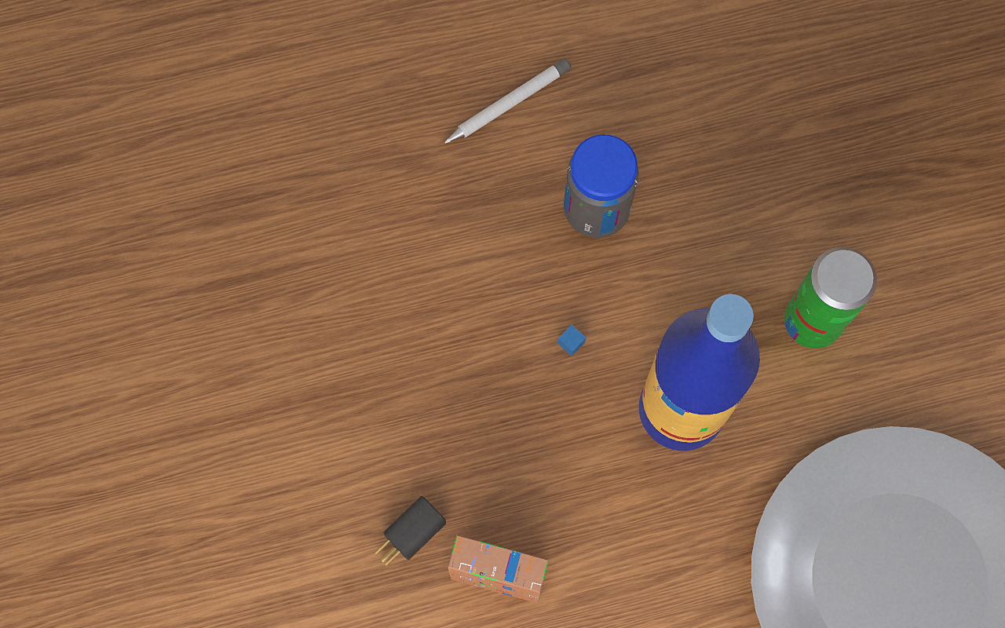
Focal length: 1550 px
Point (323, 341) — depth, in m? A rough figure will do.
roughly 1.4 m

Length of the straight line joining the cube at (571, 340) and the charger at (412, 530), in m? A rough figure will do.
roughly 0.2 m

Distance of the jar at (601, 186) relative to point (685, 418), in m? A rough figure will do.
roughly 0.2 m

The charger at (412, 530) is how far from the camera, in m? A rough figure will do.
roughly 1.3 m

what is distance of the jar at (601, 186) to the camera
Answer in m. A rough figure will do.
roughly 1.3 m

Depth of the marker at (510, 100) from the viewer, in m? A rough figure will do.
roughly 1.4 m

is the camera less than 2 m away from the cube at (571, 340)
yes

What is the distance between the camera and point (685, 418), in m? A rough figure will do.
roughly 1.2 m

